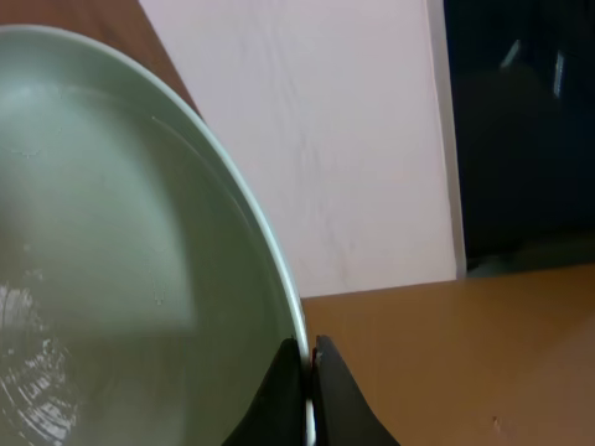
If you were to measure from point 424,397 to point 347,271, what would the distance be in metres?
0.282

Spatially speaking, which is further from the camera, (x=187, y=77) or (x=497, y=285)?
(x=497, y=285)

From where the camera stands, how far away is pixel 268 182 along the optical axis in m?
0.715

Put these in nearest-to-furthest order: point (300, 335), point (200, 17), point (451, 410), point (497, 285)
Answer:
point (300, 335)
point (200, 17)
point (451, 410)
point (497, 285)

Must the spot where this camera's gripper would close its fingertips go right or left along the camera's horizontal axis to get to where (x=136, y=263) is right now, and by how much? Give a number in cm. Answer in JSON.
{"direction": "left", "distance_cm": 5.3}

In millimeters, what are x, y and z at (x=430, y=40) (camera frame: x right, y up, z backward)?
(180, 247, -539)

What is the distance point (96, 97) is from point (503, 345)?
2.650 feet

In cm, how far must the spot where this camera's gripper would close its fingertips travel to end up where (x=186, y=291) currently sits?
5.2

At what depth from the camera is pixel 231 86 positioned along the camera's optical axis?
0.591 metres

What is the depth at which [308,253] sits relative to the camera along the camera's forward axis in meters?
0.834

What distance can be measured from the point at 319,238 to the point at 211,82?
36.1cm

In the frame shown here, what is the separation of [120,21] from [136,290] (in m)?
0.479

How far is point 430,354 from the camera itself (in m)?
0.764

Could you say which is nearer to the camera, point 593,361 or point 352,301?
point 593,361

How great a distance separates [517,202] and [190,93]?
835 millimetres

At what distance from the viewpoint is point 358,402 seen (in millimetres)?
64

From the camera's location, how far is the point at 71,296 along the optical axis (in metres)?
0.140

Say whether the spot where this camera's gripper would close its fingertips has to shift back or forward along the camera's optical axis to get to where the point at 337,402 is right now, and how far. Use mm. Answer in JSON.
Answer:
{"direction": "back", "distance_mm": 31}

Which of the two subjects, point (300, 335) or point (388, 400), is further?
point (388, 400)

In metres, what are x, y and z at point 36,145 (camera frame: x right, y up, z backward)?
(-0.088, 0.026, -0.134)

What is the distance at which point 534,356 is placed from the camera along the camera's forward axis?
714 millimetres

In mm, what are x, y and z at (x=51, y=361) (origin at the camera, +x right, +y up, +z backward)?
(-88, -50, -143)

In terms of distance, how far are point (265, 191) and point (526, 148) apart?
0.621m

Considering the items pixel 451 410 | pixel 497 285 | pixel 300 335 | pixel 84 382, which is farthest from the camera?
pixel 497 285

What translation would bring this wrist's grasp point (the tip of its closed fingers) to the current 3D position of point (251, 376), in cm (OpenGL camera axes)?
(-1.4, -1.2, -2.7)

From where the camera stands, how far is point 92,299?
0.139 meters

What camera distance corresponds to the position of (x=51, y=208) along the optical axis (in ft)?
0.451
